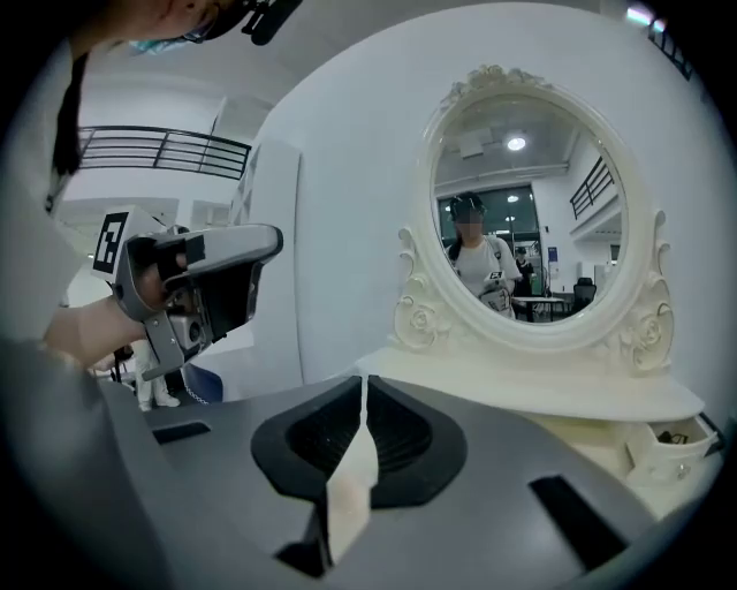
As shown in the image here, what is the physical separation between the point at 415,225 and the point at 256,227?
0.358 m

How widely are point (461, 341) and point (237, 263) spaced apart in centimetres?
40.8

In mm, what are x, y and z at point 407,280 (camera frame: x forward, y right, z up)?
(429, 91, 27)

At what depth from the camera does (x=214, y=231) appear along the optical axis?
0.328ft

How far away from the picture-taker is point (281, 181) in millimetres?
798

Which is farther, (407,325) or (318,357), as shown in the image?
(318,357)

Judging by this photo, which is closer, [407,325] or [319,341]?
[407,325]

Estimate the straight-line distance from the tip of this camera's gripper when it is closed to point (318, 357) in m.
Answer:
0.792

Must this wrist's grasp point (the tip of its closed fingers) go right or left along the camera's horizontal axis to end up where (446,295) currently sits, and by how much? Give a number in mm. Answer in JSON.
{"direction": "right", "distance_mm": 171}

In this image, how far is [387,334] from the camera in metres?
0.513

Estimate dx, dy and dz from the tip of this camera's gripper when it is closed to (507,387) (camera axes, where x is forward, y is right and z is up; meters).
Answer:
(0.132, 0.250, -0.119)

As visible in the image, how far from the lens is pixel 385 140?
0.466 meters

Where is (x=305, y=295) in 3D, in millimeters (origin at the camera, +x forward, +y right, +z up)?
(841, -324, -22)

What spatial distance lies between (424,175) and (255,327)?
2.999ft

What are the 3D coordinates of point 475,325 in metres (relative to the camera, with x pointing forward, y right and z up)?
(0.323, 0.214, -0.070)

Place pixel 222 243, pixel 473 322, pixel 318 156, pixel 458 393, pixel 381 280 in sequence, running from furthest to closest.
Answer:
pixel 318 156 → pixel 381 280 → pixel 473 322 → pixel 458 393 → pixel 222 243

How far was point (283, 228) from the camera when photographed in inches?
32.92

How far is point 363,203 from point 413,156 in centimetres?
22.4

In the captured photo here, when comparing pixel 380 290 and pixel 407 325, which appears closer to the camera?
pixel 407 325

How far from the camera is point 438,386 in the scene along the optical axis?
281 mm

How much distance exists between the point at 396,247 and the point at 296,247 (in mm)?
642

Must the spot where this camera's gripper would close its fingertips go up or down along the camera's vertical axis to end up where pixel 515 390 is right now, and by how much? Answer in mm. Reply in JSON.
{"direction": "down", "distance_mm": 119}

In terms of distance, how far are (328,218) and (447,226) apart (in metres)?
0.493

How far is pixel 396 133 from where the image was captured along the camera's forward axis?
43.4 centimetres

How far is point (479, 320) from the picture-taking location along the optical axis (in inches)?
12.46

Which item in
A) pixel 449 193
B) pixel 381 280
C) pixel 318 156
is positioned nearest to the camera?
pixel 449 193

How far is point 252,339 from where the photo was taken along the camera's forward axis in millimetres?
749
